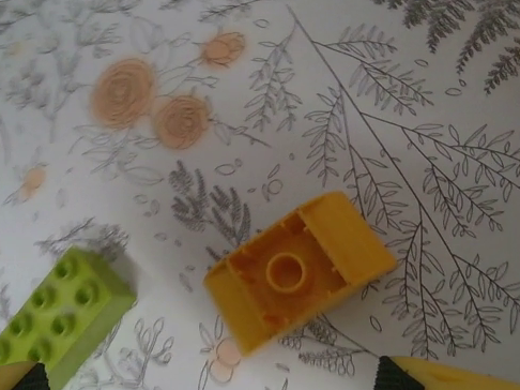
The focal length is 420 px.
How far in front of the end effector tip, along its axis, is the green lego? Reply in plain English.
The green lego: 7.0 cm.
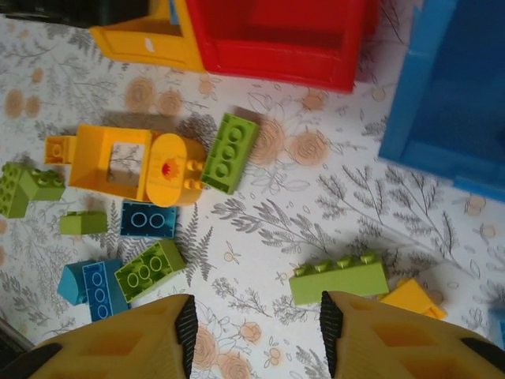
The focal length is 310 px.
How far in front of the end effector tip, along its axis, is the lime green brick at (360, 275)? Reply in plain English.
The lime green brick at (360, 275): 8.6 cm.
